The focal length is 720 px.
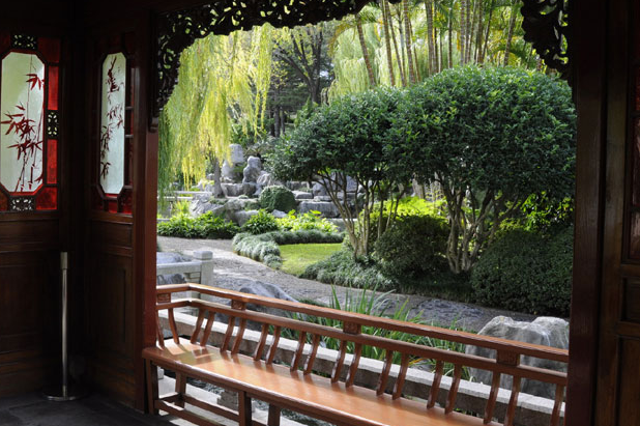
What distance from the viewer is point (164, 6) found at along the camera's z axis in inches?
163

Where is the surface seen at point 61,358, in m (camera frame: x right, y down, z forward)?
(-1.69, 0.95, 4.65)

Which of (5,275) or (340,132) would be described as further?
(340,132)

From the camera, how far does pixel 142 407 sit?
4.31m

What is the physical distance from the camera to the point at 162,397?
4.28 meters

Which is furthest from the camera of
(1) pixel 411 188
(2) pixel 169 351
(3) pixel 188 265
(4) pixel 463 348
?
(1) pixel 411 188

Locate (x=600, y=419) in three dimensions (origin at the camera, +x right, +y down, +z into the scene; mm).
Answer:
(942, 694, 2476)

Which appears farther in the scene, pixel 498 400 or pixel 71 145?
pixel 71 145

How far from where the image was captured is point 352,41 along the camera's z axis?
16666 mm

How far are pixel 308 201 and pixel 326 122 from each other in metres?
8.27

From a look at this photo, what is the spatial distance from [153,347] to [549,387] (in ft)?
7.50

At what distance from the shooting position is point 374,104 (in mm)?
8754

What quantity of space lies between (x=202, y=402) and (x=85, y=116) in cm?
208

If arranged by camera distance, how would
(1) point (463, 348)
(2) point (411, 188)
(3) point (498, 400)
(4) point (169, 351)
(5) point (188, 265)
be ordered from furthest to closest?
(2) point (411, 188)
(5) point (188, 265)
(1) point (463, 348)
(4) point (169, 351)
(3) point (498, 400)

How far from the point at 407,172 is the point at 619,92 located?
5.87 m

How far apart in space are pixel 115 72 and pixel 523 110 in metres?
4.46

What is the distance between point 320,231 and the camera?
534 inches

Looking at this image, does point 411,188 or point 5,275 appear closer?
point 5,275

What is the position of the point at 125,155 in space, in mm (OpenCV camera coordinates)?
(-1231, -361, 4495)

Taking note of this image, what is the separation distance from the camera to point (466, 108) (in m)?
7.68

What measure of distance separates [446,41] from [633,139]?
1181 centimetres

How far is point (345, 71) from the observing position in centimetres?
1640

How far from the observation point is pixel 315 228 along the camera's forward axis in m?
14.0
